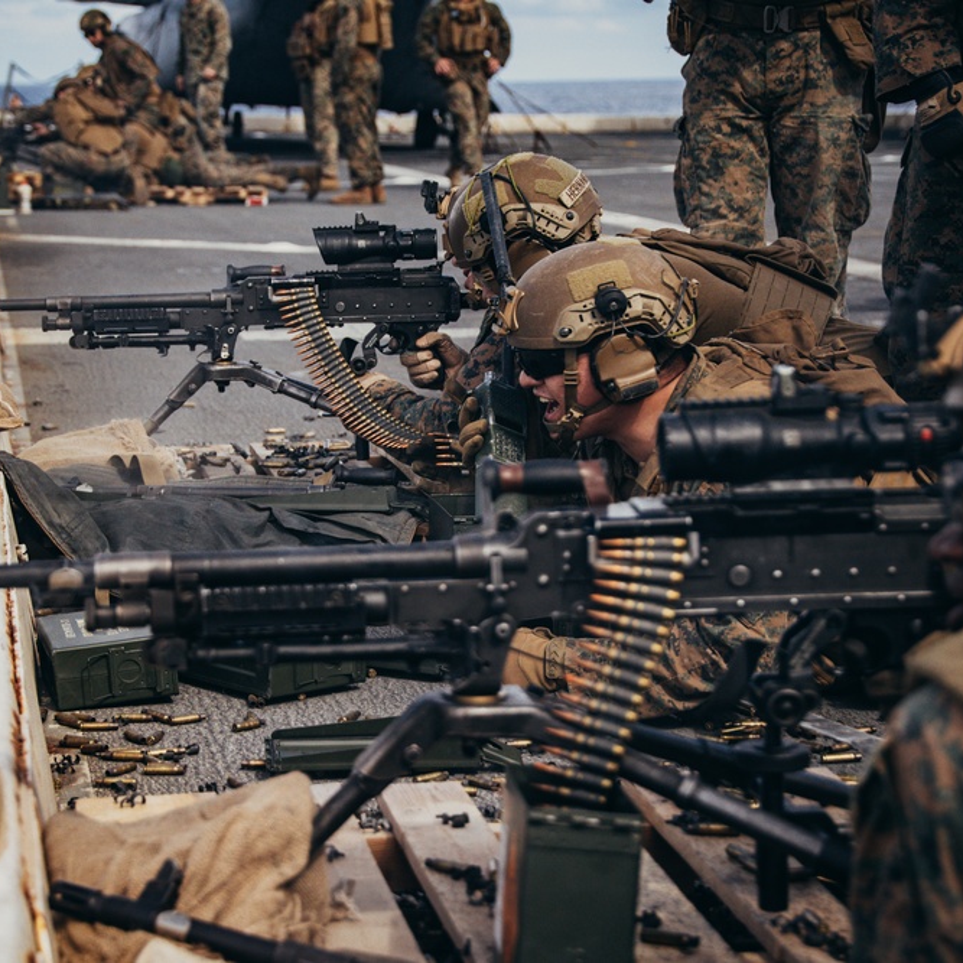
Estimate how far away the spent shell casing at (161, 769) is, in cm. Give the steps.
Edge pixels: (141, 768), (186, 769)
True size ≈ 12.2 cm
Apparent size = √((186 − 141)² + (769 − 768)²) = 45 px
Focal length ≈ 1580 px
Depth = focal length × true size / apparent size = 1580 × 12.2 / 45 = 428.4 cm
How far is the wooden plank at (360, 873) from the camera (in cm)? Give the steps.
Edge pixels: (322, 783), (409, 962)
True size ≈ 43.4 cm
Apparent size = √((409 − 322)² + (962 − 783)²) = 199 px
Depth = focal length × true size / apparent size = 1580 × 43.4 / 199 = 344.6 cm
